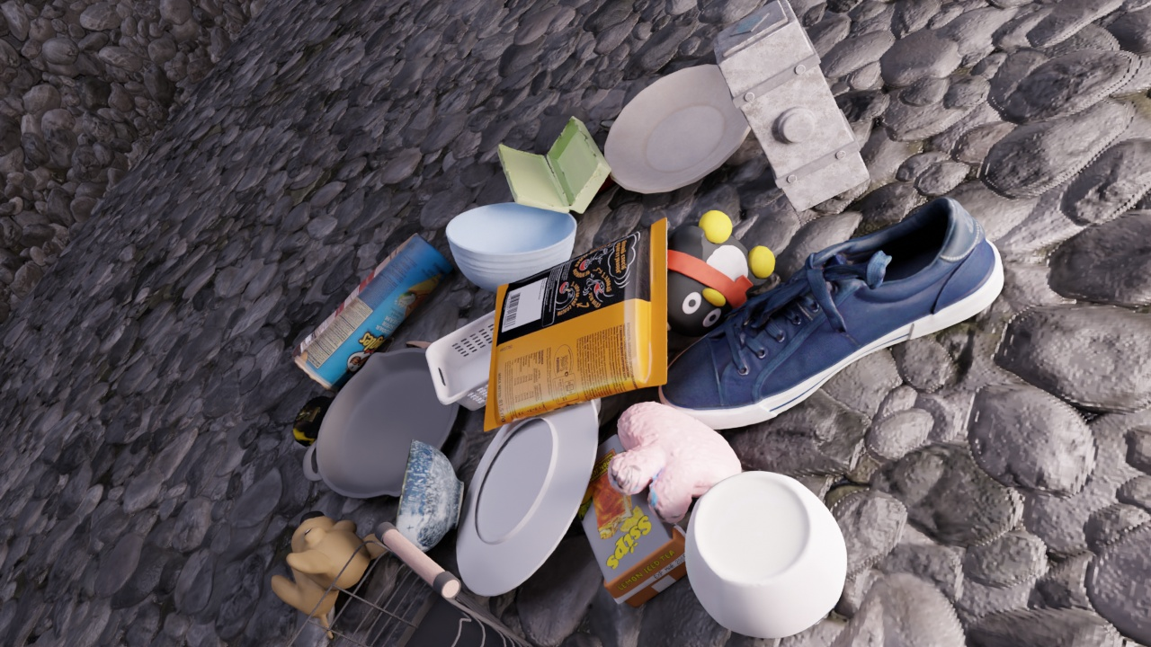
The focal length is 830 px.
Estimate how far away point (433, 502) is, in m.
0.78
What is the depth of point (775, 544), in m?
0.55
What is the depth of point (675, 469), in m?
0.64
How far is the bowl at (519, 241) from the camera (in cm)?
95.7
